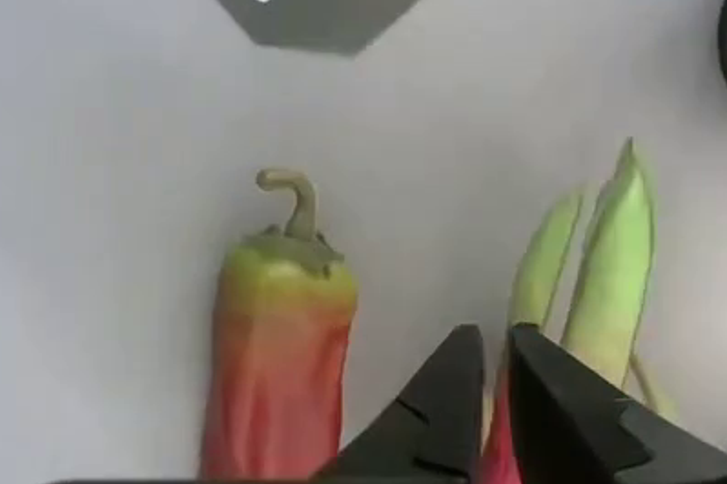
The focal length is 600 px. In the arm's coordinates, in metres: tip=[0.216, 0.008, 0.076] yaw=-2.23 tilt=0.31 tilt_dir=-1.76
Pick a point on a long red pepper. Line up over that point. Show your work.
Long red pepper: at (274, 361)
Spot straight below the gripper: (409, 253)
Error right in the picture ≈ -0.043 m
Error up in the picture ≈ -0.021 m
Picture right, in the arm's axes = (cos(yaw), sin(yaw)) = (cos(-2.23), sin(-2.23)) = (-0.612, -0.790)
Picture up, in the arm's axes = (-sin(yaw), cos(yaw)) = (0.790, -0.612)
Move = error right × picture right + error up × picture up = -0.043 × (-0.612, -0.790) + (-0.021) × (0.790, -0.612) = (0.010, 0.047) m
Goal = tip + move = (0.216, 0.008) + (0.010, 0.047) = (0.226, 0.055) m
Distance to move = √(0.010² + 0.047²) = 0.048 m
Lined up already (within 0.02 m)? 0.048 ≥ 0.02, so no
